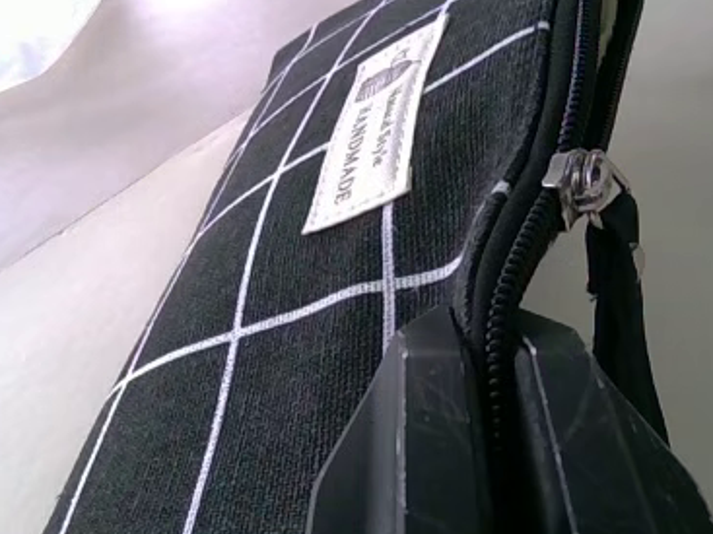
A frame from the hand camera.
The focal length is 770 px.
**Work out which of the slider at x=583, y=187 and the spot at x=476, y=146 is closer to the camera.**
the slider at x=583, y=187

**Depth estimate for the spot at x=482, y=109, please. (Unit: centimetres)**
13 centimetres

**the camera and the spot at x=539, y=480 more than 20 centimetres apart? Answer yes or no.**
no

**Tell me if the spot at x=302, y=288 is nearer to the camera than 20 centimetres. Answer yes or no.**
yes

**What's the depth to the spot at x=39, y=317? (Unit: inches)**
8 inches

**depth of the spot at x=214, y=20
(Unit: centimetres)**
31 centimetres

